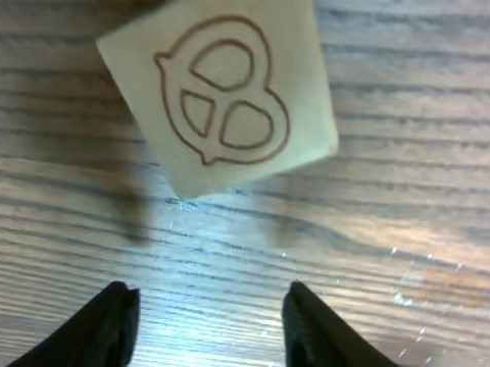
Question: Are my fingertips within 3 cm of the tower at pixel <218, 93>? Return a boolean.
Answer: false

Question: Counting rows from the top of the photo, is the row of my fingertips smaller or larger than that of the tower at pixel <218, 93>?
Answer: larger

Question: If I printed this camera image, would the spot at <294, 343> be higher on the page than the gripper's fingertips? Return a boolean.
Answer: false

